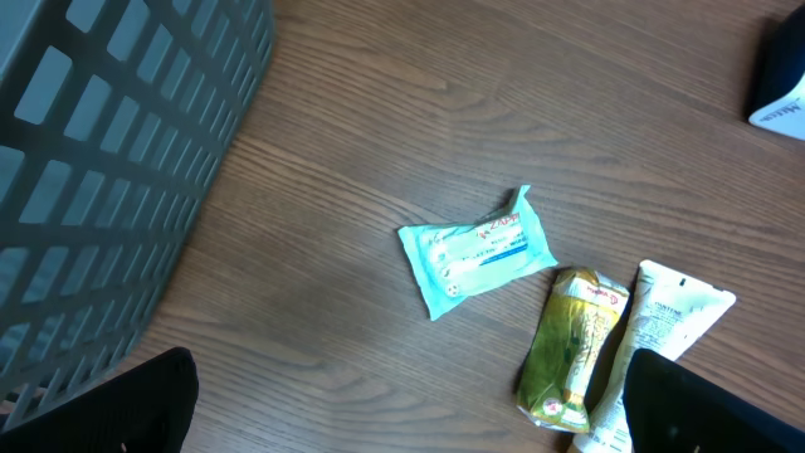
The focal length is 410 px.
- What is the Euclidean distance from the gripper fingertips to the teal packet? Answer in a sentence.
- The teal packet lies roughly 26.1 cm from the fingertips.
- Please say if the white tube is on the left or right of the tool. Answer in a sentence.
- The side of the gripper that the white tube is on is the right.
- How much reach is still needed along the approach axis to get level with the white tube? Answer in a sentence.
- Counting only the direction the gripper points, the white tube is ahead of the jaw tips by 22.0 cm.
